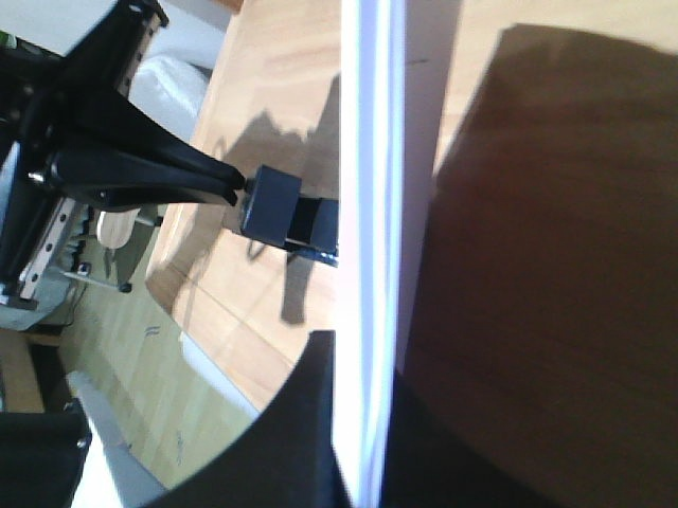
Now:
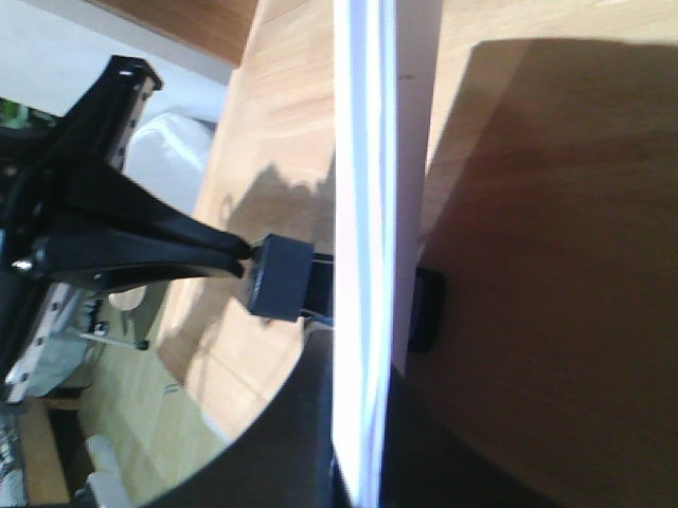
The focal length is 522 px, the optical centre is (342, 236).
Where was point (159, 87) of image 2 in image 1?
[165, 24]
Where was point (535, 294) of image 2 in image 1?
[488, 236]
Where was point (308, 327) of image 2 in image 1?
[291, 262]
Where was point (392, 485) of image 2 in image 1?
on the gripper
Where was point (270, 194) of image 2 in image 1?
[263, 139]
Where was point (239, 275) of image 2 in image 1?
[232, 203]
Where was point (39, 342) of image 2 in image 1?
[49, 248]
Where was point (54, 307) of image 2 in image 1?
[62, 218]
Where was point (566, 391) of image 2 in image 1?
[503, 316]
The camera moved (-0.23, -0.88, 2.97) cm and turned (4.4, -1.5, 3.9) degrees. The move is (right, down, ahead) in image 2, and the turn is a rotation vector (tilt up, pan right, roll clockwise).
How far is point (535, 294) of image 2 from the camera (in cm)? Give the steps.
Same point in image 1: (488, 236)
Lens distortion: small
With the camera's turn undone = (488, 236) rotated by (-4.4, 1.5, -3.9) degrees = (504, 266)
Disparity in x = 504 - 535 = -31 px
Pixels from centre = 504 - 342 = 162 px
Depth = (focal length * move right - pixels from centre * move ahead) / disparity = (522 * (-0.23) - 162 * 2.97) / (-31) = (-120.06 - 481.14) / (-31) = -601.2 / (-31) = 19.4 cm
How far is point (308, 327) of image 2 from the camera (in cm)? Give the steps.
Same point in image 1: (291, 262)
Lens distortion: small
With the camera's turn undone = (291, 262) rotated by (-4.4, 1.5, -3.9) degrees = (308, 305)
Disparity in y = 305 - 327 = -22 px
Pixels from centre = 305 - 236 = 69 px
Depth = (focal length * move down - pixels from centre * move ahead) / disparity = (522 * (-0.88) - 69 * 2.97) / (-22) = (-459.36 - 204.93) / (-22) = -664.29 / (-22) = 30.2 cm
